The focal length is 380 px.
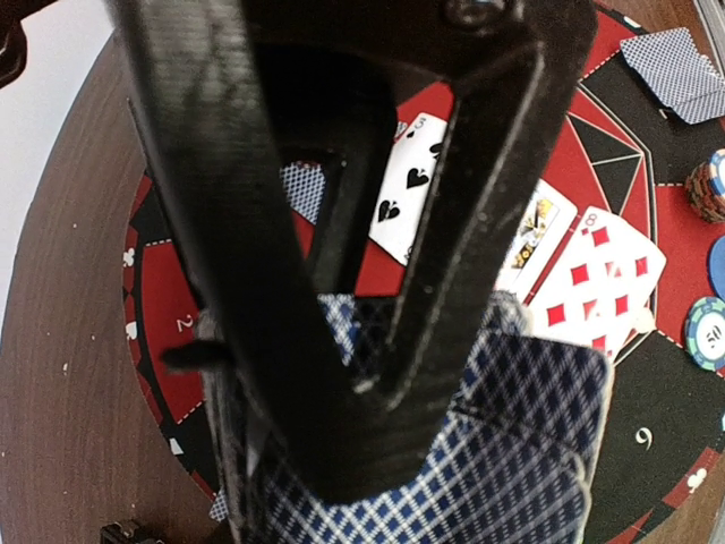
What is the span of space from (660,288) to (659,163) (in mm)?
83

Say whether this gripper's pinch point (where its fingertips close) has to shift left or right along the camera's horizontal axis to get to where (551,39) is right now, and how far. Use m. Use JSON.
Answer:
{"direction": "right", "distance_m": 0.022}

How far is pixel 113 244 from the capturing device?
274mm

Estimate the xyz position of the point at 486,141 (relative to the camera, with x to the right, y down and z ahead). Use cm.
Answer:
(1.4, -1.8, 4.4)

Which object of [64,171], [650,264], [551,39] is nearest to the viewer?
[551,39]

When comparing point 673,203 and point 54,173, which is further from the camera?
point 54,173

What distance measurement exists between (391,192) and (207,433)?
0.630 ft

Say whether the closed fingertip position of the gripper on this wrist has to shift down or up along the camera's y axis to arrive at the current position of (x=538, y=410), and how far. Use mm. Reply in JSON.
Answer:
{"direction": "up", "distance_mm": 34}

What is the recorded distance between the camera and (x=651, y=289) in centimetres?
17.9

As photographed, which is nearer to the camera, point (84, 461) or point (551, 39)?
point (551, 39)

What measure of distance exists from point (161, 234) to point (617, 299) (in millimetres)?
311

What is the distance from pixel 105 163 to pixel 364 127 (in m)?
0.344

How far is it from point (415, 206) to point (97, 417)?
30.0cm

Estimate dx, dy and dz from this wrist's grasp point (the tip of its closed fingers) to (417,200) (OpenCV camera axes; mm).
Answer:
(24, -99, 119)

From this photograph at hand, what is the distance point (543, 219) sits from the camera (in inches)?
7.85

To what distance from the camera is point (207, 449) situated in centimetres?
21.9

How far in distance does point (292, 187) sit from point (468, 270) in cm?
20.8

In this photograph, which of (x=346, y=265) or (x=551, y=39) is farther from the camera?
(x=346, y=265)

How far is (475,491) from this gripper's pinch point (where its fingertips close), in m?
0.051

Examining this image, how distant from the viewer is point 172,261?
25.2 cm

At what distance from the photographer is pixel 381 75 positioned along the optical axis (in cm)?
7.9

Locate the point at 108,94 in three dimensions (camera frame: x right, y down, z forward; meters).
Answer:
(-0.305, -0.216, 0.328)

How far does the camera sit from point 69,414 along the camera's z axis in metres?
0.257

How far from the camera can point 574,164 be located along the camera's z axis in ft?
0.668

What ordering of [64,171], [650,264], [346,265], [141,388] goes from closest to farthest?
[346,265], [650,264], [141,388], [64,171]

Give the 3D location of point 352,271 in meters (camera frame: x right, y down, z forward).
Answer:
(-0.005, -0.003, 0.092)

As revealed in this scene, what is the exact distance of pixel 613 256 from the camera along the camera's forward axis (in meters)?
0.183
